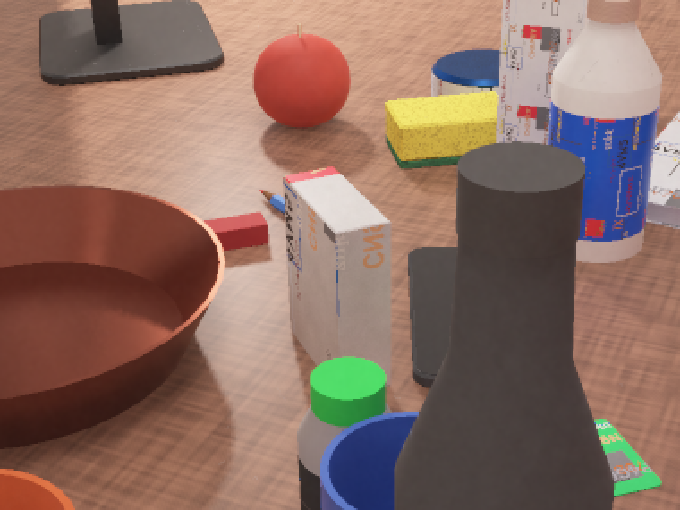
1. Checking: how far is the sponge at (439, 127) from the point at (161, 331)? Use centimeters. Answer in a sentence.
The vector from the sponge at (439, 127) to the point at (161, 331) has a length of 29.1 cm.
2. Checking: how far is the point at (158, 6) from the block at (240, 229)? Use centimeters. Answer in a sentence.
The vector from the point at (158, 6) to the block at (240, 229) has a length of 55.7 cm.
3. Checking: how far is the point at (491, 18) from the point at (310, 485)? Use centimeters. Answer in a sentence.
The vector from the point at (491, 18) to the point at (310, 485) has a length of 80.7 cm.
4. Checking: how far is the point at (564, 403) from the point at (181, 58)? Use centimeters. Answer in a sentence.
The vector from the point at (564, 403) to the point at (181, 58) has a length of 82.5 cm.
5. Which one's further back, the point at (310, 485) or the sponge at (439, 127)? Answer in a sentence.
Seen from the camera, of the point at (310, 485) and the sponge at (439, 127) the further one is the sponge at (439, 127).
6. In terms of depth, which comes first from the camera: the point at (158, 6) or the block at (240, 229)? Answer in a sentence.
Of the point at (158, 6) and the block at (240, 229), the shallower in depth is the block at (240, 229).
